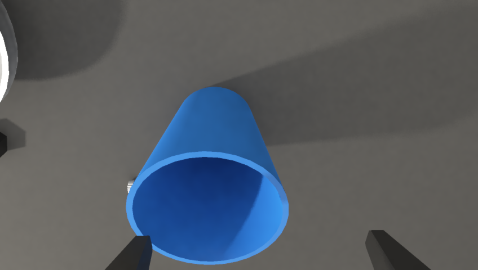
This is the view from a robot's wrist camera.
Which is closer, the cup or the point at [352, 0], to the gripper fingertips? cup
The point at [161, 223]: nearer than 30 millimetres to the end effector's fingertips? no
The point at [310, 22], relative to the gripper: left side or right side? right
